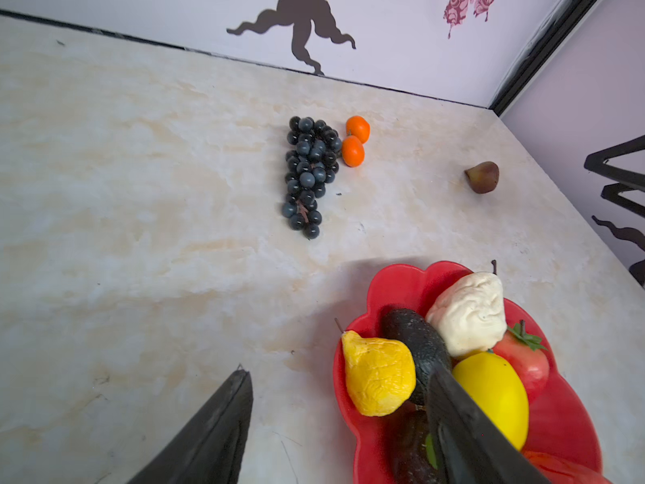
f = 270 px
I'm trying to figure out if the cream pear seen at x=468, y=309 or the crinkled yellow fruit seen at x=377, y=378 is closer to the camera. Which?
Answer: crinkled yellow fruit
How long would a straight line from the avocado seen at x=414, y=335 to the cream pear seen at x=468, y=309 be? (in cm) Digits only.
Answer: 6.1
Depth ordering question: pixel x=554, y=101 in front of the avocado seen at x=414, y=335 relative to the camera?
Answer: no
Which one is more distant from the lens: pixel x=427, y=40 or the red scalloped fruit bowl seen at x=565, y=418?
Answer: pixel x=427, y=40
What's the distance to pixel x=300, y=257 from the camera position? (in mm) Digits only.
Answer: 311
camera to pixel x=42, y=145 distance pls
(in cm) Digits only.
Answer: 29.2
